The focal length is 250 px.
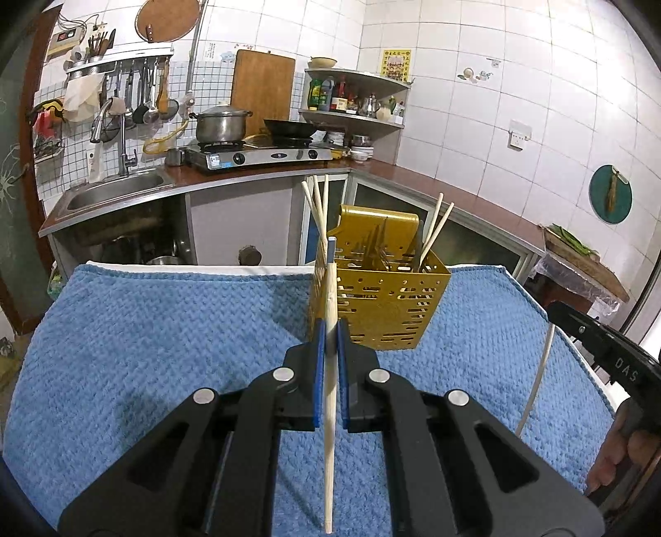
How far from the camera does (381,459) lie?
19.5cm

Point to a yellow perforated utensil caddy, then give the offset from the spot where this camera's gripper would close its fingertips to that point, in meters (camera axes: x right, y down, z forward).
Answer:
(384, 298), offset (0.060, 0.003, 0.143)

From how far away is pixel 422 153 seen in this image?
5.182ft

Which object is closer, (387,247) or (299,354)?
(299,354)

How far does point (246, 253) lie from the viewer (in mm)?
1202

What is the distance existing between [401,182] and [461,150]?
0.600 m

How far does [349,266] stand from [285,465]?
24.9 cm

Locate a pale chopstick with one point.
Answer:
(328, 433)

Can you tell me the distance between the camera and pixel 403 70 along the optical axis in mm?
1415

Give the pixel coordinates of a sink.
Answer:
(115,194)

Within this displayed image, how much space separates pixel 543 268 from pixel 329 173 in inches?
45.36

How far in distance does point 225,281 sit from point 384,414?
37.7cm

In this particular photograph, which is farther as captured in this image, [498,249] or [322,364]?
[498,249]

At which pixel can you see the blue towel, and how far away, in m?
[165, 350], 0.257 m

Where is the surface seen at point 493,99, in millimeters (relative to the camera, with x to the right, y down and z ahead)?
(999, -1008, 1085)

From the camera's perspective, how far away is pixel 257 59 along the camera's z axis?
1119 mm

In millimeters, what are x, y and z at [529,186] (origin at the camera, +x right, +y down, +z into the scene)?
(1185, -461, 1127)

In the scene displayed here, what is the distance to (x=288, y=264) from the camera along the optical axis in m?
1.467

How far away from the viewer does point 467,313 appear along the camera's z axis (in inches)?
16.31

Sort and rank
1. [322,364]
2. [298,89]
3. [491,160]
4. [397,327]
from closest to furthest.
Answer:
1. [322,364]
2. [397,327]
3. [491,160]
4. [298,89]

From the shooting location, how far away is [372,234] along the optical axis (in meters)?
0.313

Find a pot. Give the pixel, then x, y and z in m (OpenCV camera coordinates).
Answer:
(219, 123), at (-0.474, -0.600, 0.906)
